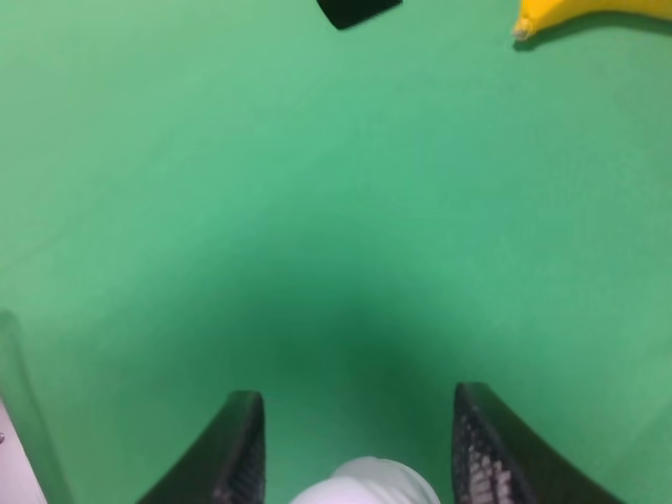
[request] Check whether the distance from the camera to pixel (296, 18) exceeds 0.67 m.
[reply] No
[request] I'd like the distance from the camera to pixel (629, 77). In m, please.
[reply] 0.376 m, roughly.
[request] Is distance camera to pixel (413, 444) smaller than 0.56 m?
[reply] Yes
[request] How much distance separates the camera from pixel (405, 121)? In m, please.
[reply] It's about 0.383 m away.
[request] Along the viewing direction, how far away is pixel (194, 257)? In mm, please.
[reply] Around 360 mm.
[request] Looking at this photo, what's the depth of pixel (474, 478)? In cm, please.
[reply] It's roughly 10.3 cm from the lens.
